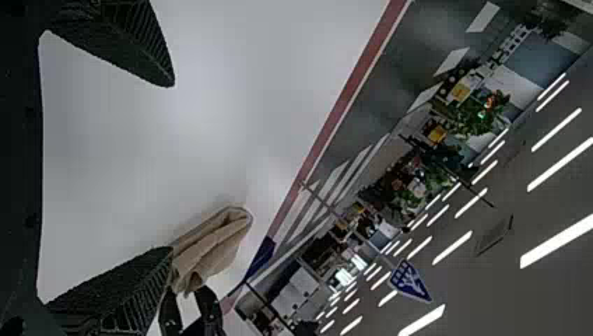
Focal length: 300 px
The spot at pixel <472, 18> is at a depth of 501 cm.
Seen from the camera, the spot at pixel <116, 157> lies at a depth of 27 cm.
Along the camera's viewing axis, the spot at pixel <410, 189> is 913 cm out.
